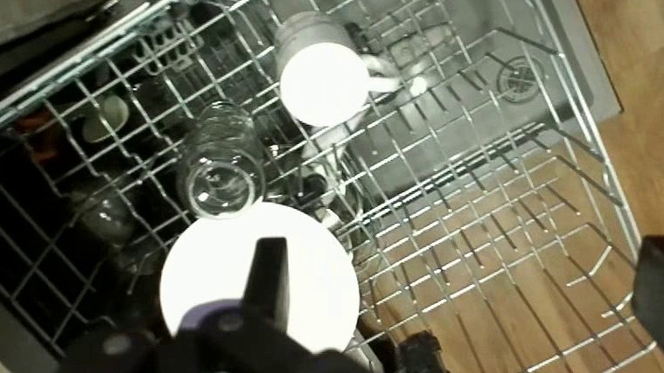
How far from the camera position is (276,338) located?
0.11 meters

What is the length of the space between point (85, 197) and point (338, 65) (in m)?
0.34

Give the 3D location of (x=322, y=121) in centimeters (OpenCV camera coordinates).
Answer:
(-0.9, -6.1, 60.6)

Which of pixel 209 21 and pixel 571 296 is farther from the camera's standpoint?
pixel 571 296

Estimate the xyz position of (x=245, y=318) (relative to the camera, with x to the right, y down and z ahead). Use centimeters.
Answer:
(-1.6, 2.4, 11.6)

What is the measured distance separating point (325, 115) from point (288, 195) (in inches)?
6.00

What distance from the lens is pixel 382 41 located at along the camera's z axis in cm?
68.9

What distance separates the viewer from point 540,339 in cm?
157.6

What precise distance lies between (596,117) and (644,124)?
0.30 metres

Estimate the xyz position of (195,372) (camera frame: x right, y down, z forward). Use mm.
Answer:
(-24, 32, 111)

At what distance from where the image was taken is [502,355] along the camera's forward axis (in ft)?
5.23

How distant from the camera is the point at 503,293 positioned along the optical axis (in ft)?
5.00

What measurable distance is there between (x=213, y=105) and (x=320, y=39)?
0.508ft

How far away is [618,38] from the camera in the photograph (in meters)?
1.29

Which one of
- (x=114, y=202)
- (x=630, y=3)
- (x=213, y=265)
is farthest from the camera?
(x=630, y=3)

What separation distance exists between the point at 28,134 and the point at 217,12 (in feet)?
0.78

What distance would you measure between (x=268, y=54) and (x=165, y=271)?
24.8cm

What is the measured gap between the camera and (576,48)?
42.06 inches

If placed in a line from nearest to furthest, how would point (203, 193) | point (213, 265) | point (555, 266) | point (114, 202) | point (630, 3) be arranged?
1. point (203, 193)
2. point (213, 265)
3. point (114, 202)
4. point (630, 3)
5. point (555, 266)

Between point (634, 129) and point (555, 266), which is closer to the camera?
point (634, 129)

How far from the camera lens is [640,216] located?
1.44 meters

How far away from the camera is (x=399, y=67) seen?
72.2 cm

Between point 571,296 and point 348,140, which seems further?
point 571,296
